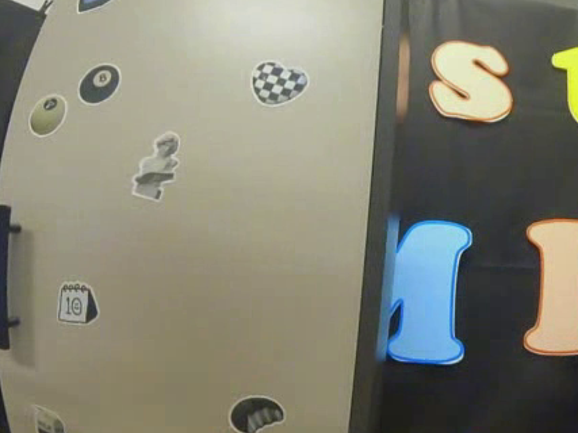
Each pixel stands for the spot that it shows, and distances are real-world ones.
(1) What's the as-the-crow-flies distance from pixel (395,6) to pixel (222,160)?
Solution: 22.5 cm or so.
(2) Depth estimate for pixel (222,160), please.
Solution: The camera is 36.7 cm from pixel (222,160).
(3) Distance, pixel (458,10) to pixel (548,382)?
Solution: 103.0 cm
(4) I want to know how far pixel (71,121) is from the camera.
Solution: About 39.1 cm from the camera.
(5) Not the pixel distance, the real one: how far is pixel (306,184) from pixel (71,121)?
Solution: I get 25.3 cm.
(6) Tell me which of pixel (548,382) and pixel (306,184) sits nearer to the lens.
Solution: That would be pixel (306,184).
